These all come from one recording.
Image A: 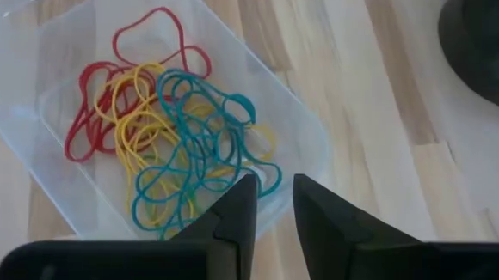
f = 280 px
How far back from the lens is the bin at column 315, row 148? around 9.3 inches
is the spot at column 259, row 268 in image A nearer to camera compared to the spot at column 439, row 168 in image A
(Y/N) Y
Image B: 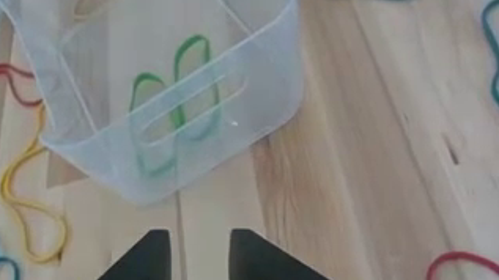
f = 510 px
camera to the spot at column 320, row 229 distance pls around 10.2 inches
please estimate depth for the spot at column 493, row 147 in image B around 10.3 inches
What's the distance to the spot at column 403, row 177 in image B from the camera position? around 10.4 inches
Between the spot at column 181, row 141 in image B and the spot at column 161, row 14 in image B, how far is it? around 5.8 inches
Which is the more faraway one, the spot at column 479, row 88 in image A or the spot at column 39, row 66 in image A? the spot at column 479, row 88 in image A
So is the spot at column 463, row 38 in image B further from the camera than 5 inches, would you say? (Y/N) Y
